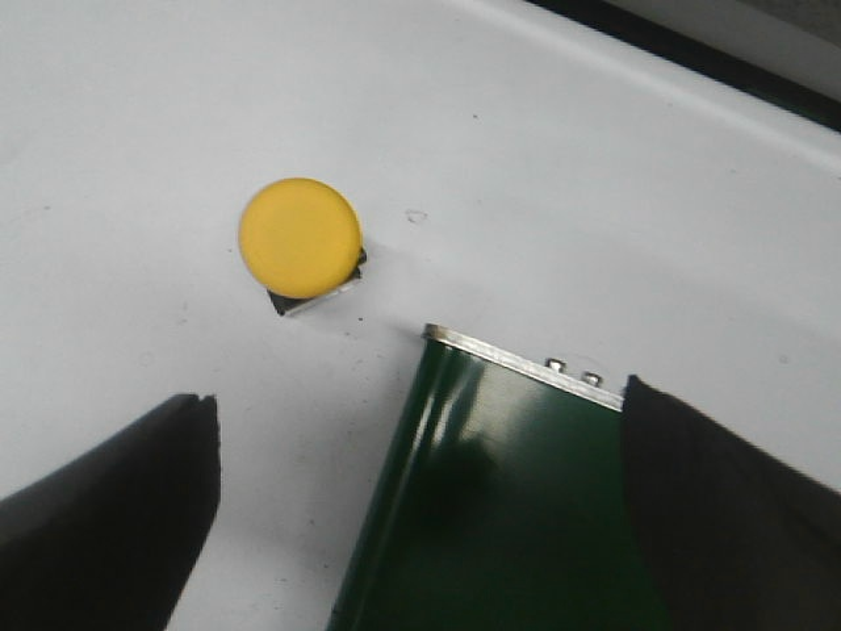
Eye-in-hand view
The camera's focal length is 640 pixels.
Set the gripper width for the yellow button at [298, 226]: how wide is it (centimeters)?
It measures about 3.8 cm.
